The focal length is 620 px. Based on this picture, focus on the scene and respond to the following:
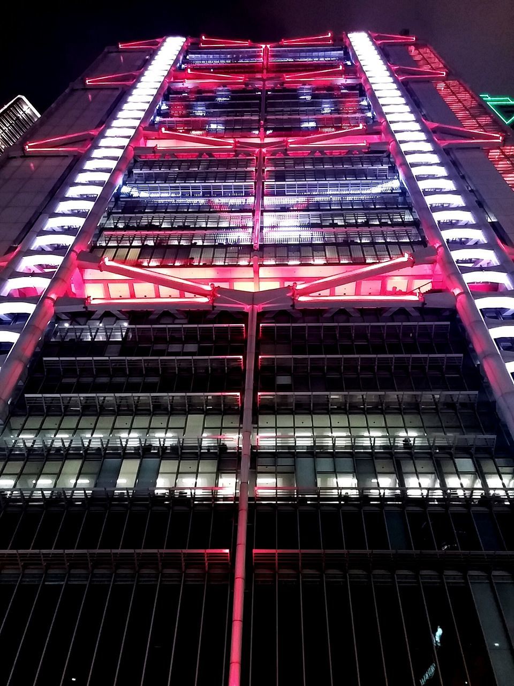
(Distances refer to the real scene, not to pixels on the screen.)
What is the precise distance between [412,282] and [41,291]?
29.0 meters

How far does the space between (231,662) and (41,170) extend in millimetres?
54859

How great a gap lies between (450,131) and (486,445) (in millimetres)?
49176

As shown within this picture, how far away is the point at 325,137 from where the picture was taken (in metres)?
70.9

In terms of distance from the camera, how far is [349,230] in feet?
172

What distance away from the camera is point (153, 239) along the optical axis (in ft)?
173

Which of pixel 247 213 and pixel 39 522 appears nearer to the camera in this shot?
pixel 39 522

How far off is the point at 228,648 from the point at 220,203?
42.8 meters

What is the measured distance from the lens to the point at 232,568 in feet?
88.4

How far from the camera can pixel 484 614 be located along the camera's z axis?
2481cm

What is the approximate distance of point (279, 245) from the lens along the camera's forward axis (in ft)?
168

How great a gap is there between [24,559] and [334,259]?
31.9 metres

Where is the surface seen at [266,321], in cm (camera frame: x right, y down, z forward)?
(69, -151, 4278)

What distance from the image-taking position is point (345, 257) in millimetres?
49250

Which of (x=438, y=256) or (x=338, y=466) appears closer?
(x=338, y=466)

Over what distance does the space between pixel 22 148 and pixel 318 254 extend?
38.0 meters

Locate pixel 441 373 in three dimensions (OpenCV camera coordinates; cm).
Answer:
(1116, 183, 3719)

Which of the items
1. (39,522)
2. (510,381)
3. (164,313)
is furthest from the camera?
(164,313)

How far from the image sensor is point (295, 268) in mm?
48594

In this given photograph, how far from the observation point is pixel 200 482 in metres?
31.1

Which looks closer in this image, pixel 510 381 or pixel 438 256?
pixel 510 381

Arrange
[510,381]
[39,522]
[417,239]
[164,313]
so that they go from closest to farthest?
[39,522] < [510,381] < [164,313] < [417,239]

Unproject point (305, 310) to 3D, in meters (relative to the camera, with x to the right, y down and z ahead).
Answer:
(3.46, -2.29, 43.47)
